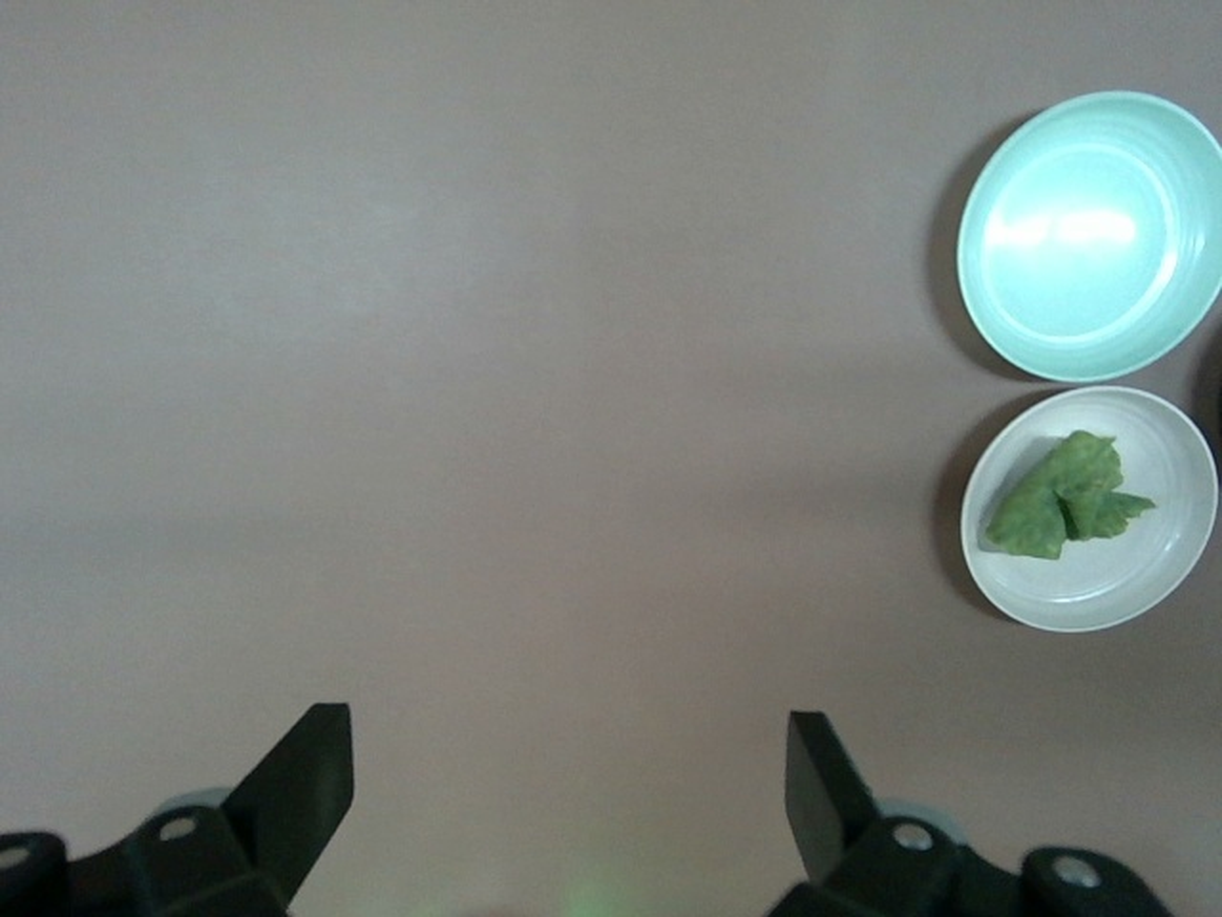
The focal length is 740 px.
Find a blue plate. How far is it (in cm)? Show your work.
Pixel: (1093, 214)
Edges: (1090, 96), (1090, 381)
Size in pixels = 381 − 96 = 285 px
Actual size ≈ 20.1 cm
Distance = focal length × actual size ÷ size in pixels = 740 × 20.1 ÷ 285 = 52.2 cm
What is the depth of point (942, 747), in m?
0.641
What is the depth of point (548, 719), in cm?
63.6
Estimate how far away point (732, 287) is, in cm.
55.8
